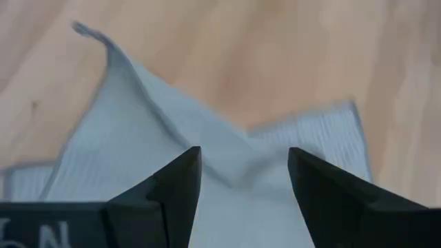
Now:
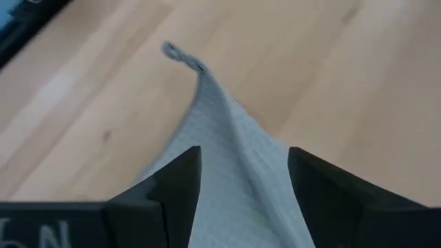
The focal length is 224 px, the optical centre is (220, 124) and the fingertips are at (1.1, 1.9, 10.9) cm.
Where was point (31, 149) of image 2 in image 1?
out of view
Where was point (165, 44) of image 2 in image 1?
[74, 23]
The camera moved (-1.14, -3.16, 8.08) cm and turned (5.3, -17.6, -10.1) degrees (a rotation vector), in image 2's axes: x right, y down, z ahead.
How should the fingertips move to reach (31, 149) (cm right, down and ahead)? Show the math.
Same point in image 1: out of view, so can't triangulate
Depth ~ 18.3 cm
Right of the camera ~ -15.7 cm
Down from the camera ~ 2.0 cm
From the fingertips = (right, down, depth) - fingertips = (-15.7, 2.0, 18.3) - (1.1, 1.9, 10.9) = (-16.8, 0.1, 7.4) cm
If I closed now, would that point be between the fingertips? no
